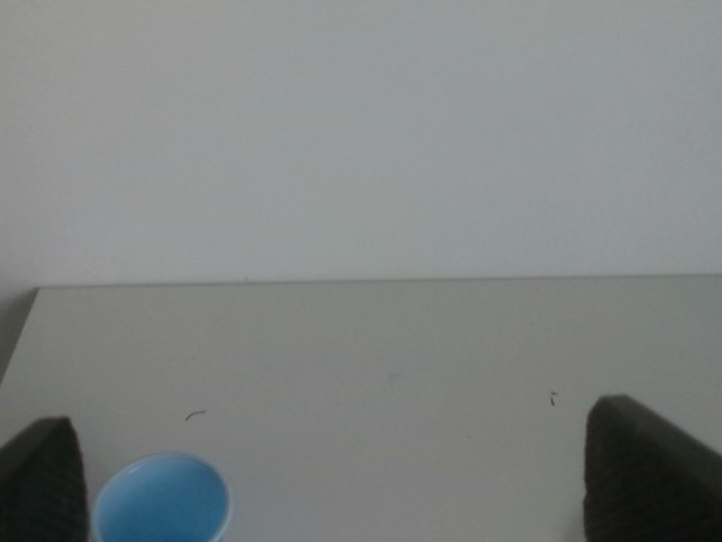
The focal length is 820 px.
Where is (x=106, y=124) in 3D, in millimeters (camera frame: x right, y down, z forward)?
(-185, -107, 590)

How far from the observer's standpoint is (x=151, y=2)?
1.764ft

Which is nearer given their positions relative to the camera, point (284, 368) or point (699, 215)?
point (284, 368)

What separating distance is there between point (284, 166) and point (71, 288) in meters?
0.217

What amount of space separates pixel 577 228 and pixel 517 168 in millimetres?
81

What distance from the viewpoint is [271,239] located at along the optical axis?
66.2 cm

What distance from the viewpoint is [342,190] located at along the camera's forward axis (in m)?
0.637

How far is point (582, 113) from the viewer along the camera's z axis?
60.8 cm

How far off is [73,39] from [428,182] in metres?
0.276

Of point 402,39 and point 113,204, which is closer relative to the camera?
point 402,39

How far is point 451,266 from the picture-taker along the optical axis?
0.690m

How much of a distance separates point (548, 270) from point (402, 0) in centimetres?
26.8

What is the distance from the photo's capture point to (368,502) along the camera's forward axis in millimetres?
515

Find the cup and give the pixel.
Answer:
[159, 519]

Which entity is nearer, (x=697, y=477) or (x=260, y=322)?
(x=697, y=477)

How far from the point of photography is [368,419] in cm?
57.0

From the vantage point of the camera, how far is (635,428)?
104 millimetres

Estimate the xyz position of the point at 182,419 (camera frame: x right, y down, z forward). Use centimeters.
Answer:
(-12.3, 10.3, 56.6)
